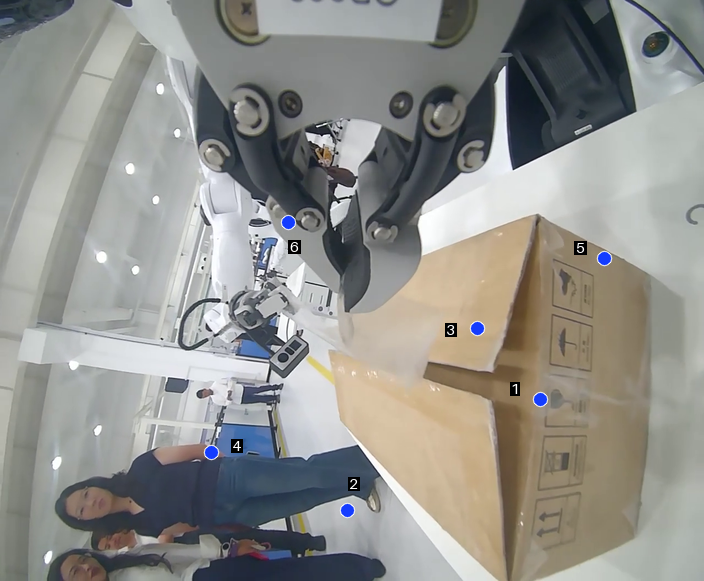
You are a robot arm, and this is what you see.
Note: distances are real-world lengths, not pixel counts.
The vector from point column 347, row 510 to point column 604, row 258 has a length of 2.341 m.
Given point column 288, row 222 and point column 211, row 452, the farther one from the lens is point column 211, row 452.
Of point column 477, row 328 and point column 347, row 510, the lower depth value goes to point column 477, row 328.
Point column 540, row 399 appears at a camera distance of 0.156 m.
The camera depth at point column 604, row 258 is 0.199 m.
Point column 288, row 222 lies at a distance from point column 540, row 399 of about 0.179 m.
